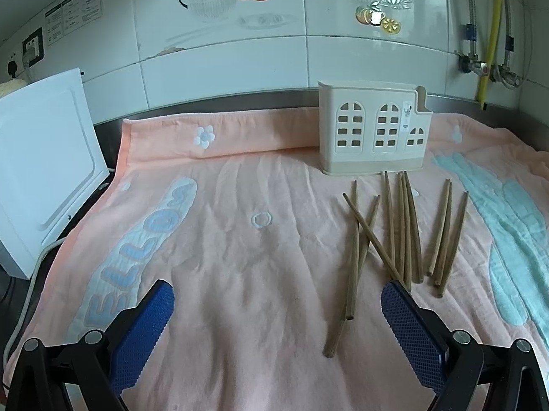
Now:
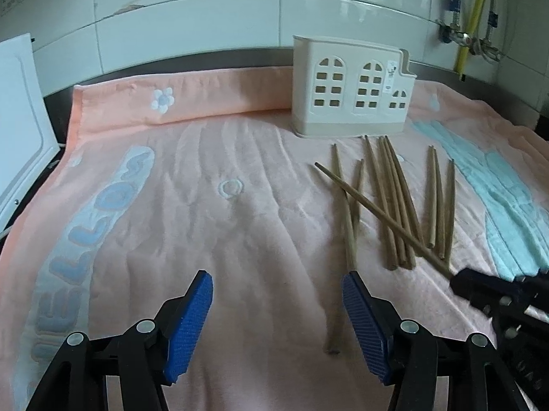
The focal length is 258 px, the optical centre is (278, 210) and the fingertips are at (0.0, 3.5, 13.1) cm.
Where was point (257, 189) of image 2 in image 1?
[283, 221]
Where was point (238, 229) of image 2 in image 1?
[265, 254]
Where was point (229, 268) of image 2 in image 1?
[254, 284]
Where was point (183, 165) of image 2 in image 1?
[222, 198]
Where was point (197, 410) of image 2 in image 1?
[213, 390]
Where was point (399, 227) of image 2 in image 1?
[401, 257]
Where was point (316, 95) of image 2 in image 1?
[339, 136]
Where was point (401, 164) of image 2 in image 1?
[415, 198]
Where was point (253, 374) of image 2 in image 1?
[263, 367]
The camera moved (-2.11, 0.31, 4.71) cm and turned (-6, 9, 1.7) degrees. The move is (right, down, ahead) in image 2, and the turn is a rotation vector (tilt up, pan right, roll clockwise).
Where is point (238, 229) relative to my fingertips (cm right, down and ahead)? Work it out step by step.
Match in image 1: (265, 254)
Lens distortion: small
Without the rotation = (265, 254) rotated by (6, -9, -1.7) degrees = (225, 228)
Parallax in x = 225 - 238 = -13 px
Pixels from centre = 225 - 278 = -53 px
Depth = (focal length * move right - pixels from centre * move ahead) / parallax = (258 * (-2.11) - (-53) * 4.71) / (-13) = (-544.38 - (-249.63)) / (-13) = -294.75 / (-13) = 22.7 cm
Right of the camera = (x - centre x) * depth / focal length = (238 - 278) * 22.7 / 258 = -3.5 cm
Down from the camera = (y - centre y) * depth / focal length = (229 - 210) * 22.7 / 258 = 1.7 cm
From the fingertips = (right, down, depth) - fingertips = (-3.5, 1.7, 22.7) - (0.0, 3.5, 13.1) = (-3.5, -1.8, 9.6) cm
Would the fingertips close on that exact spot? no
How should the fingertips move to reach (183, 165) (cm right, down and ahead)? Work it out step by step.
Match in image 1: (222, 198)
Lens distortion: small
Without the rotation = (222, 198) rotated by (6, -9, -1.7) degrees = (176, 172)
Parallax in x = 176 - 183 = -7 px, too small to triangulate
Estimated depth: about 29.9 cm
Right of the camera: about -11.7 cm
Down from the camera: about -5.5 cm
From the fingertips = (right, down, depth) - fingertips = (-11.7, -5.5, 29.9) - (0.0, 3.5, 13.1) = (-11.7, -9.0, 16.8) cm
Would the fingertips close on that exact spot? no
